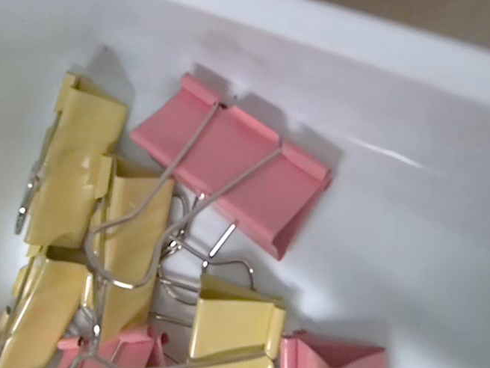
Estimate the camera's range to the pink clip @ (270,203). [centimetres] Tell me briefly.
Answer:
I'd say 13 cm.
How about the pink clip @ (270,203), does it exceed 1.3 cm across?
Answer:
Yes
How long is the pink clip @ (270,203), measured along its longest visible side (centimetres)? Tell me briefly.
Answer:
Roughly 5 cm at its longest.
